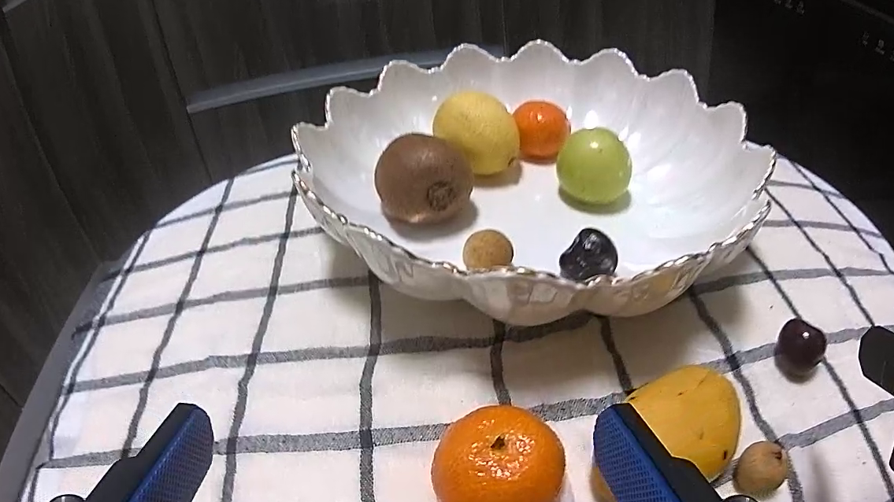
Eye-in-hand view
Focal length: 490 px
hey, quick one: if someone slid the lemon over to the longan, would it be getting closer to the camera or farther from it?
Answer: closer
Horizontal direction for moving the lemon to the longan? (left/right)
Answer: right
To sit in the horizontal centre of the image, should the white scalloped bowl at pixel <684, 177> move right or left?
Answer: left
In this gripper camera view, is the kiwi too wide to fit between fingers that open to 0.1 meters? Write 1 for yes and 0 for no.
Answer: 0
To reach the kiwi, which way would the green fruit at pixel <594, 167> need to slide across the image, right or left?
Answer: left
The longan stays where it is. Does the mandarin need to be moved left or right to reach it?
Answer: right
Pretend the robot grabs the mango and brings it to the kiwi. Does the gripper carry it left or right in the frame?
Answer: left
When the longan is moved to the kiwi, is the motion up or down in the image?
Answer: up
